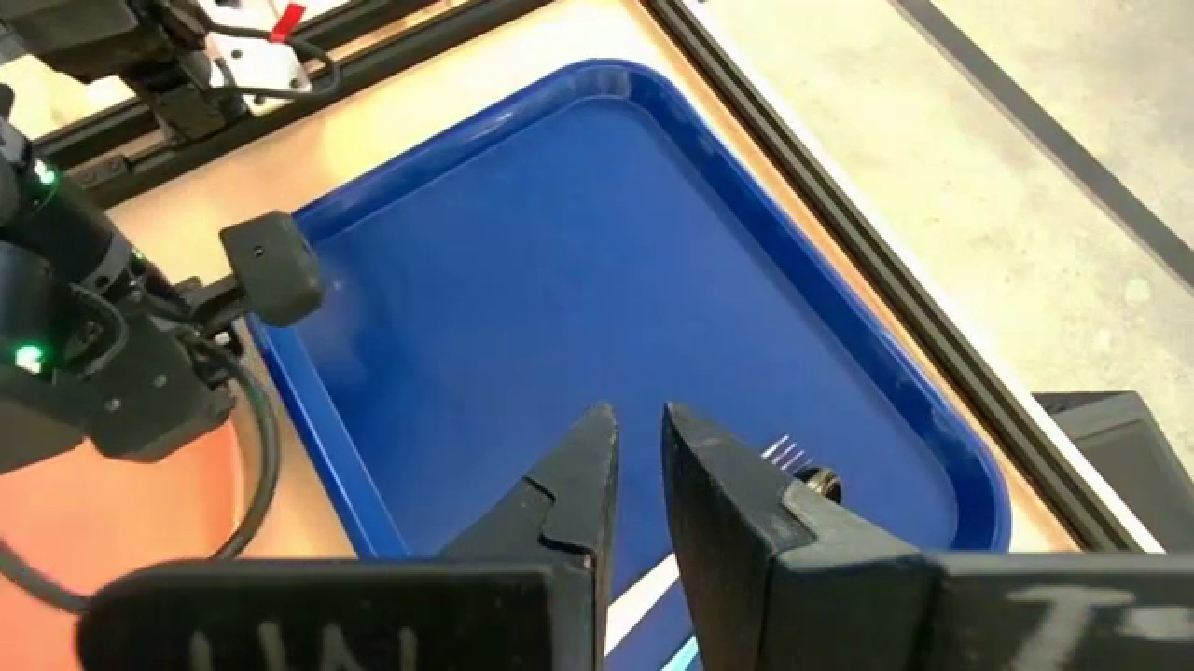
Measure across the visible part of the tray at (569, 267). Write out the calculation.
Actual span ≈ 36.9 cm
Edge pixels: (351, 539), (840, 278)
Span in the image = √((840 - 351)² + (539 - 278)²) = 554 px
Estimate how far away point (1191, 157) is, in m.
1.618
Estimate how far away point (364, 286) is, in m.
0.460
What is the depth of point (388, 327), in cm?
44.9
